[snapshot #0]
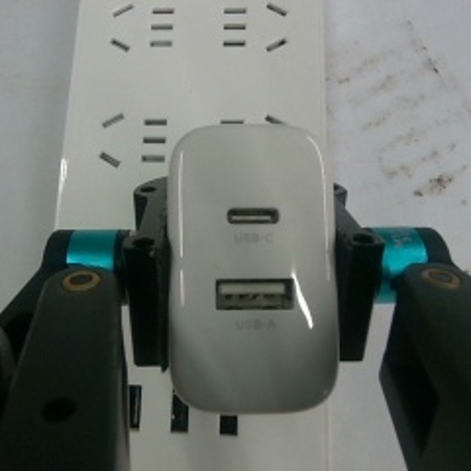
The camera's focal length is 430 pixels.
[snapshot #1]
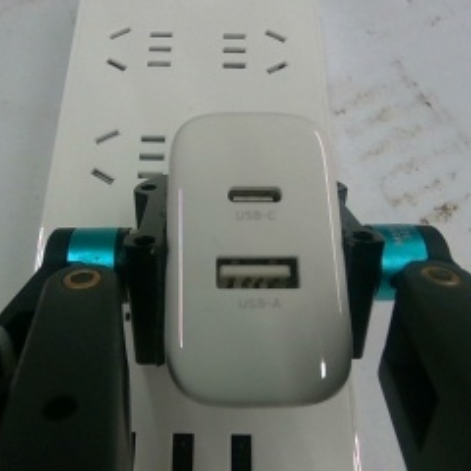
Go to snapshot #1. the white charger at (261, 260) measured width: 3 cm
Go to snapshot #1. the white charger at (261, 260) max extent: 6 cm
